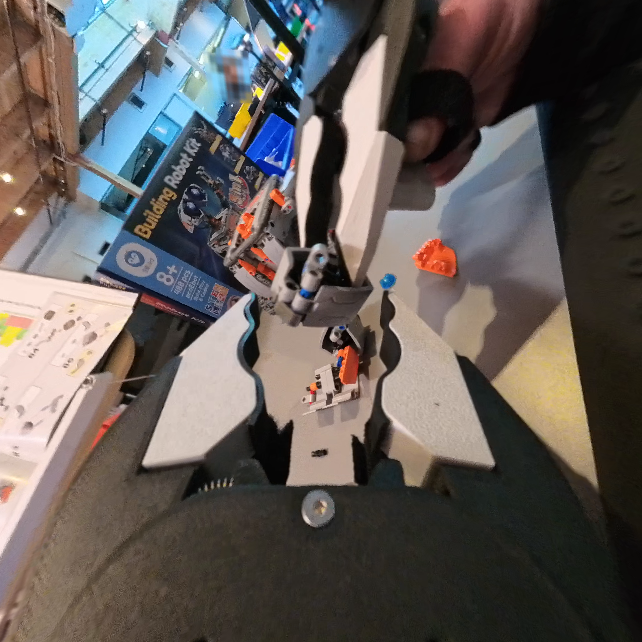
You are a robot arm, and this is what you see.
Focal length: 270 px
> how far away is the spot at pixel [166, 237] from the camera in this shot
The estimated depth of the spot at pixel [166, 237] from the camera is 383 mm.
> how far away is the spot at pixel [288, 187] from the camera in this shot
The estimated depth of the spot at pixel [288, 187] from the camera is 283 mm.
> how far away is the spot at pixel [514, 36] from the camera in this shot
The estimated depth of the spot at pixel [514, 36] from the camera is 136 mm.
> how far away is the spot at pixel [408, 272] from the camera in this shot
The estimated depth of the spot at pixel [408, 272] from the camera is 253 mm.
